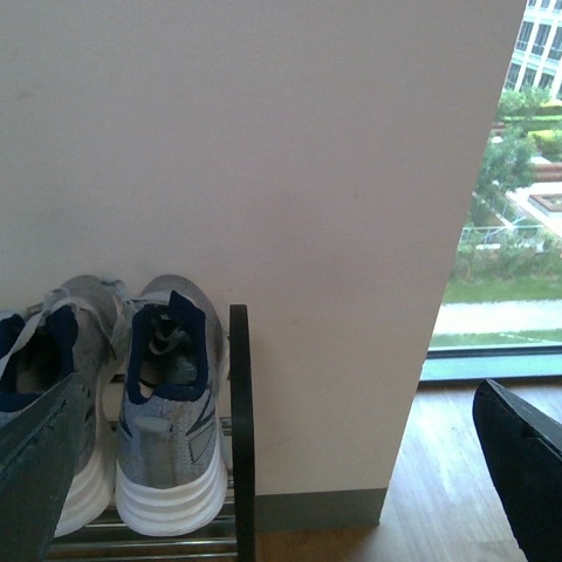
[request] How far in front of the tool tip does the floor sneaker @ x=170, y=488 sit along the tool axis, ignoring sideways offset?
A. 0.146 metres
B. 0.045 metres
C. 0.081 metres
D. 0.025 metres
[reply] A
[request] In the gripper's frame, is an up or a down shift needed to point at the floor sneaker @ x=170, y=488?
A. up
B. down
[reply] B
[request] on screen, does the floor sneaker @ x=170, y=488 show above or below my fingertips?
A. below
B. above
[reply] A
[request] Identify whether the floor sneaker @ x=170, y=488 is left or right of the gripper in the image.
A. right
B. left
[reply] B
